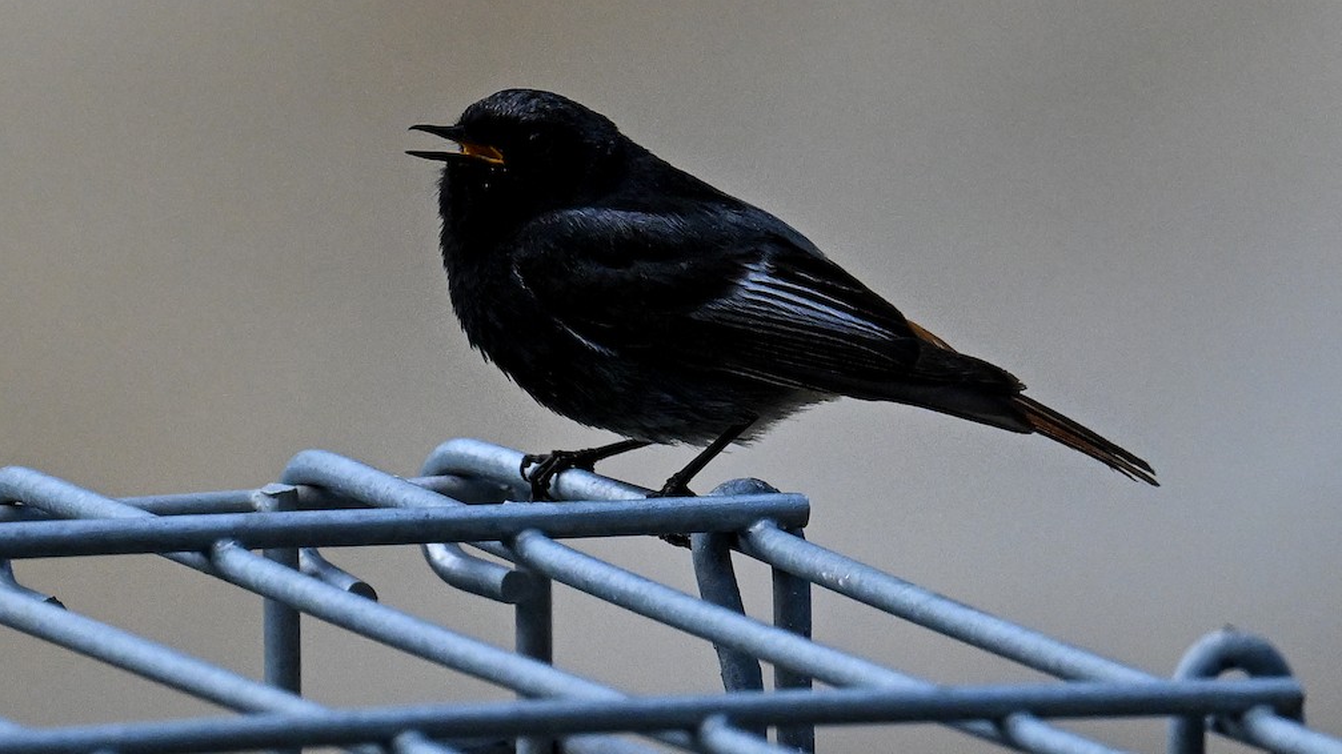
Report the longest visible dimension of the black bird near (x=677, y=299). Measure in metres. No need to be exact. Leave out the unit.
0.14
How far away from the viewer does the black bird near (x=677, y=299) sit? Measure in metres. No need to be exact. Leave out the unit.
0.53
